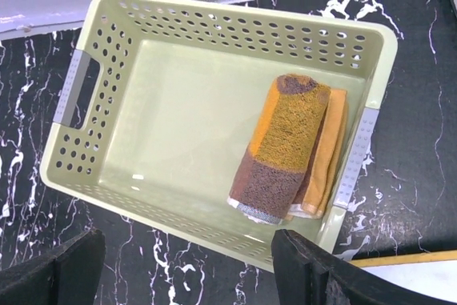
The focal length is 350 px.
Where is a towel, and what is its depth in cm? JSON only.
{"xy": [273, 166], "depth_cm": 30.2}
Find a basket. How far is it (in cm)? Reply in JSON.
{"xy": [177, 64], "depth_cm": 40.9}
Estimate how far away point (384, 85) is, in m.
0.26
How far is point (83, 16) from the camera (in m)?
0.46
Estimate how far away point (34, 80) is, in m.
0.48
